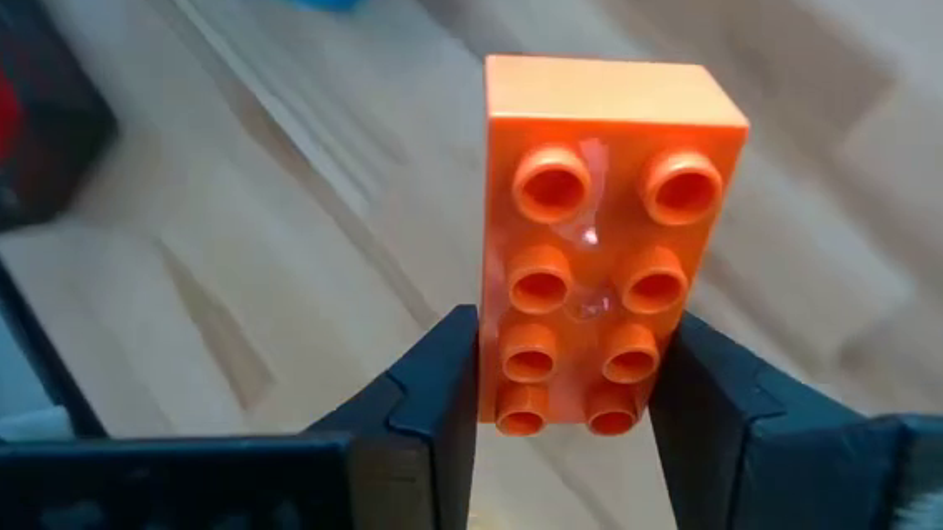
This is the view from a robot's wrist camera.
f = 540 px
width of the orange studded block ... 31 mm
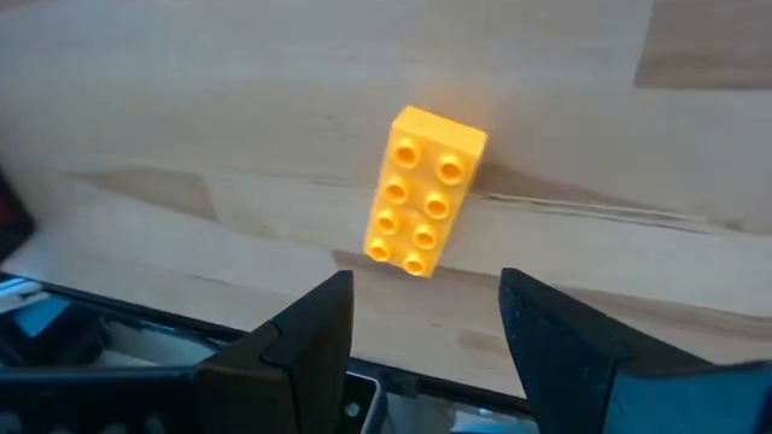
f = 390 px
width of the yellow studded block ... 32 mm
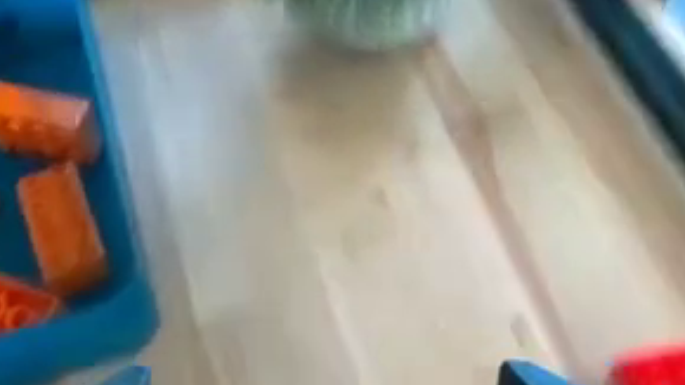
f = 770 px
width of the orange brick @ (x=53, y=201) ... 34 mm
